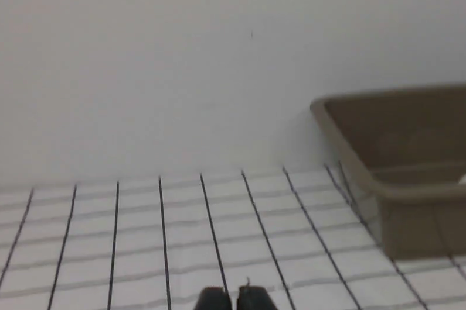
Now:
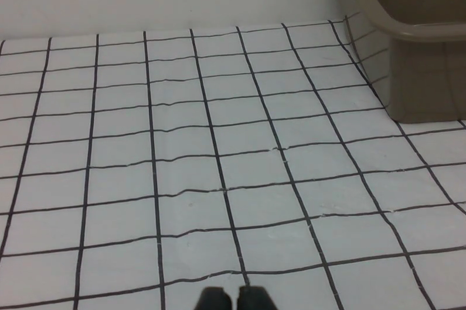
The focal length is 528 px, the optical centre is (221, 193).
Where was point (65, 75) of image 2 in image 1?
[89, 220]
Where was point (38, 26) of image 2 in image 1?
[63, 175]
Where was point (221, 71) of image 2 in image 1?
[229, 211]
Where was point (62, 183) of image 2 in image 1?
out of view
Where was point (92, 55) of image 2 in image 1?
[113, 200]
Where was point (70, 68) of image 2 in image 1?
[93, 213]
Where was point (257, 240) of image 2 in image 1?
out of view
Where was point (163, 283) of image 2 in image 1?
out of view
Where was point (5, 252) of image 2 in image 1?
out of view
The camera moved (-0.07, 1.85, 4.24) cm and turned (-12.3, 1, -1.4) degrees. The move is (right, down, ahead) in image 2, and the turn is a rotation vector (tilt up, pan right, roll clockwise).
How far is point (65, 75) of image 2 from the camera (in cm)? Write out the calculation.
In image 1: (89, 220)
Lens distortion: small
With the camera's turn undone = (89, 220) rotated by (12.3, -1, 1.4) degrees = (78, 102)
Shift in y = 102 - 75 = 27 px
Pixels from centre = 102 - 193 = -91 px
Depth = (focal length * move down - pixels from centre * move ahead) / shift = (528 * 1.85 - (-91) * 4.24) / 27 = (976.8 - (-385.84)) / 27 = 1362.64 / 27 = 50.5 cm
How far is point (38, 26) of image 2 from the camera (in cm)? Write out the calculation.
In image 1: (63, 175)
Lens distortion: small
With the camera's turn undone = (63, 175) rotated by (12.3, -1, 1.4) degrees = (50, 54)
Shift in y = 54 - 26 = 28 px
Pixels from centre = 54 - 193 = -139 px
Depth = (focal length * move down - pixels from centre * move ahead) / shift = (528 * 1.85 - (-139) * 4.24) / 28 = (976.8 - (-589.36)) / 28 = 1566.16 / 28 = 55.9 cm
